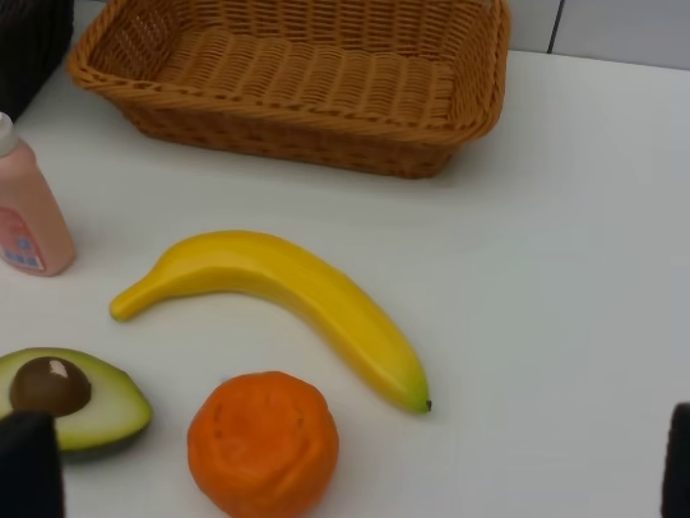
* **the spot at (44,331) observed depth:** 45.9 cm
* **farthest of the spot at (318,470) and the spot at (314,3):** the spot at (314,3)
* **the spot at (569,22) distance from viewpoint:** 64.6 cm
